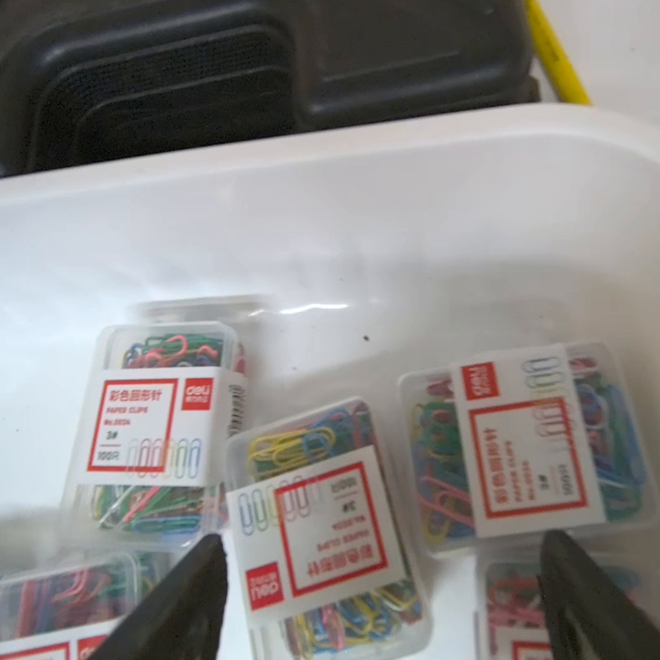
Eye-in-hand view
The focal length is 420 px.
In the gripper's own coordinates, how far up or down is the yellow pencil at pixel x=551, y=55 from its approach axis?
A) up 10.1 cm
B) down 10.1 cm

A

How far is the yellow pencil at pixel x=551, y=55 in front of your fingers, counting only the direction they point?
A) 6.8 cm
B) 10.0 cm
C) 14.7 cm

C

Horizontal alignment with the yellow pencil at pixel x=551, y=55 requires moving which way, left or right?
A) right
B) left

A

